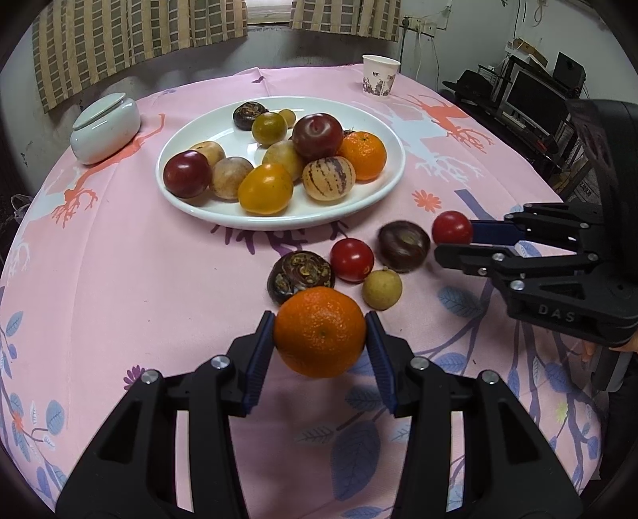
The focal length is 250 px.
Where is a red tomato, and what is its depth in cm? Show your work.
Pixel: (351, 260)
Endpoints: (332, 246), (369, 273)
Size in pixels = sqrt((369 - 332)^2 + (273 - 246)^2) = 46 px
True size: about 3.0 cm
Depth = focal length * true size / size in pixels = 250 * 3.0 / 46 = 16.3 cm
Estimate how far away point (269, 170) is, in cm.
17.2
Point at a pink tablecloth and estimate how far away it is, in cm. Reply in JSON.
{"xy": [139, 288], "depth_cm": 15.2}
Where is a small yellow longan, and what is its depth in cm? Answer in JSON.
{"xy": [382, 289], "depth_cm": 14.8}
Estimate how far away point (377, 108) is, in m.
0.36
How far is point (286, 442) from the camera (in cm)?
10.7
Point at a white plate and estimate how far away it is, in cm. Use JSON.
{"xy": [382, 191], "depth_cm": 17.7}
